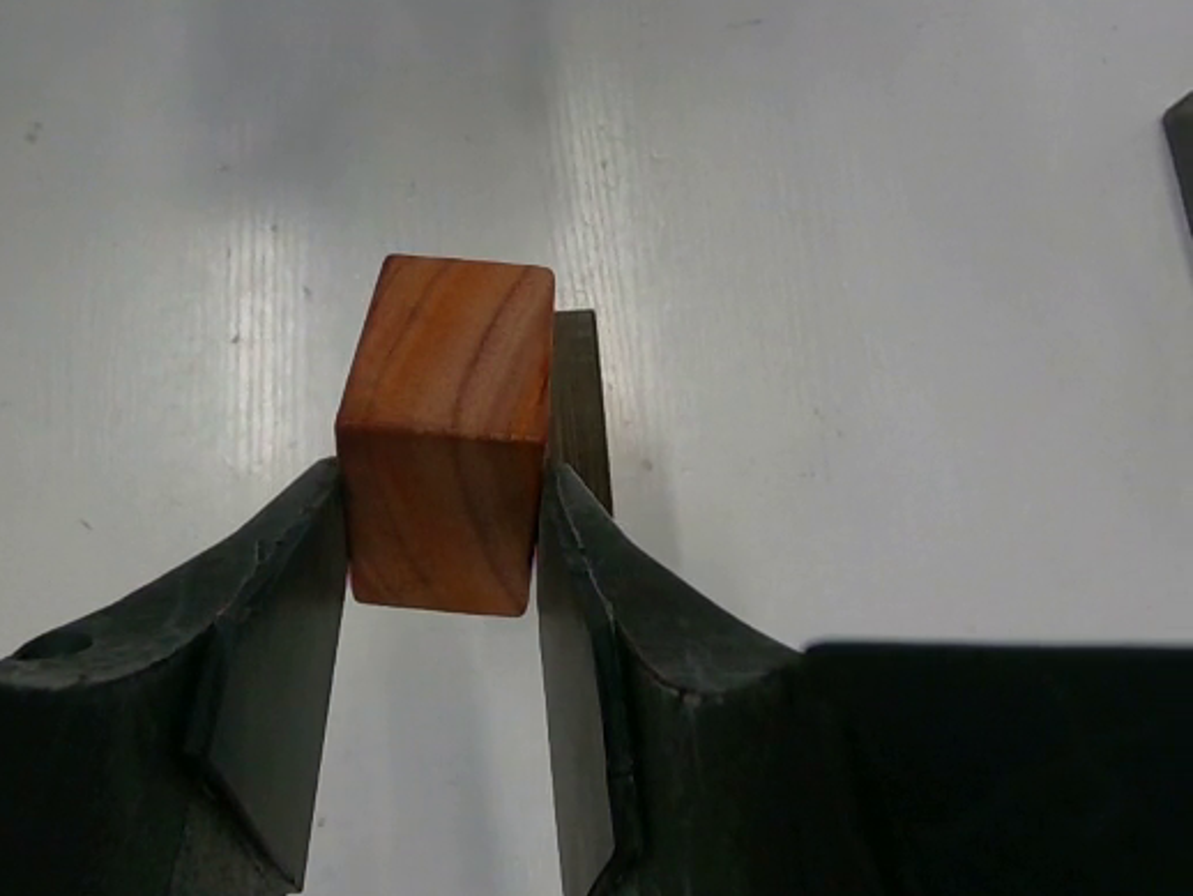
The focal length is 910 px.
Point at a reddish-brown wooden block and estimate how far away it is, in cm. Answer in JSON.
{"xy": [443, 415], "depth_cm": 12.5}
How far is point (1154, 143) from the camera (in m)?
0.35
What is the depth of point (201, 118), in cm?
37.0
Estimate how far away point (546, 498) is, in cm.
12.7
